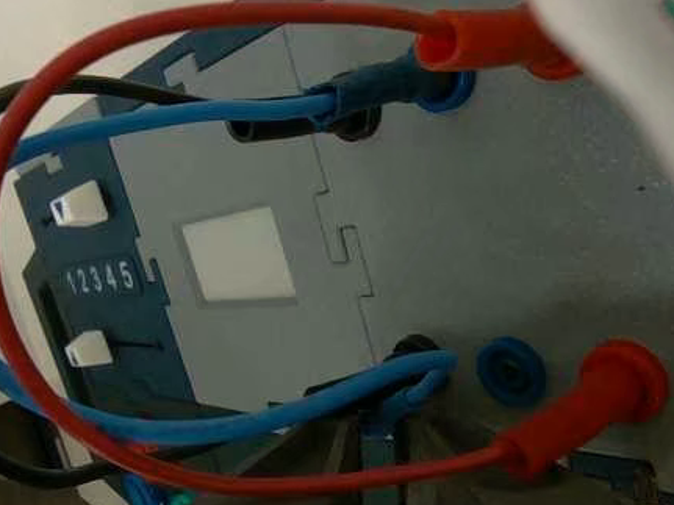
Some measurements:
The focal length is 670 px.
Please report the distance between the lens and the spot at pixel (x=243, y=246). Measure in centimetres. 18.5 centimetres or so.
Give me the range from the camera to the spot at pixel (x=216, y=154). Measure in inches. Close to 7.1 inches.
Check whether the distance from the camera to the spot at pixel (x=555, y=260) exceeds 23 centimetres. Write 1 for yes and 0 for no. 0
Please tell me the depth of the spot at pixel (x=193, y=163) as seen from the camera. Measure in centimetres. Depth: 19.1 centimetres.
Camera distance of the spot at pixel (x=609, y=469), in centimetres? Approximately 11.3 centimetres.
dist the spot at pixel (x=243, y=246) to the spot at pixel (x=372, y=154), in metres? Best guess: 0.060 metres.
